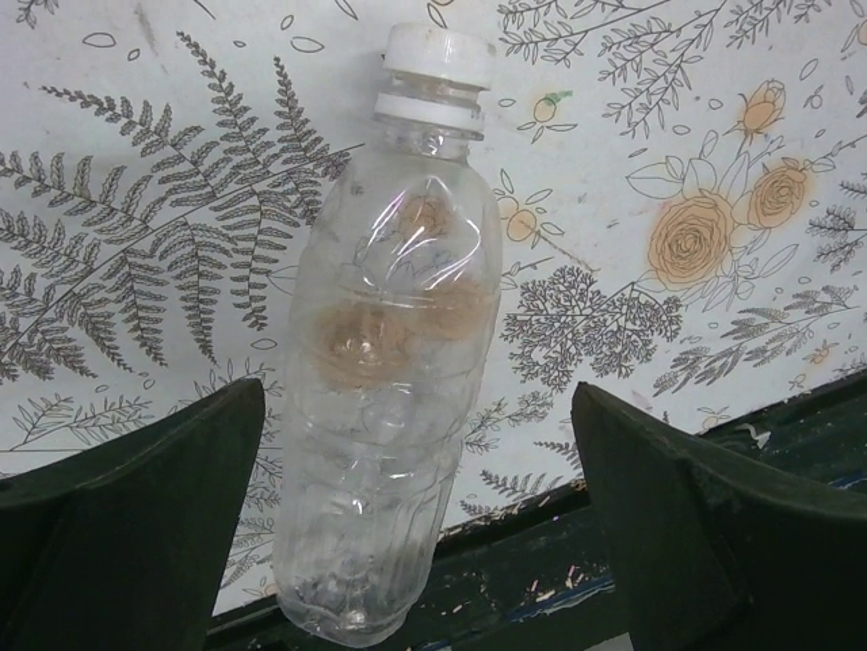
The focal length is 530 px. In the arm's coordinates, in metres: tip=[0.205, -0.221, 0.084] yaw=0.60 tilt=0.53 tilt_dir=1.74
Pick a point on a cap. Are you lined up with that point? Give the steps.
Cap: at (428, 50)
Going straight down, the gripper lands at: (380, 311)
Error right in the picture: about 0.009 m
Error up in the picture: about 0.089 m
Picture right, in the arm's axes = (cos(yaw), sin(yaw)) = (cos(0.60), sin(0.60)) = (0.825, 0.565)
Picture up, in the arm's axes = (-sin(yaw), cos(yaw)) = (-0.565, 0.825)
Move = error right * picture right + error up * picture up = 0.009 * (0.825, 0.565) + 0.089 * (-0.565, 0.825) = (-0.043, 0.079) m
Goal = tip + move = (0.205, -0.221) + (-0.043, 0.079) = (0.162, -0.142) m
Distance to move = sqrt((-0.043)^2 + 0.079^2) = 0.090 m
Lined up (within 0.02 m)? 0.090 >= 0.02, so no
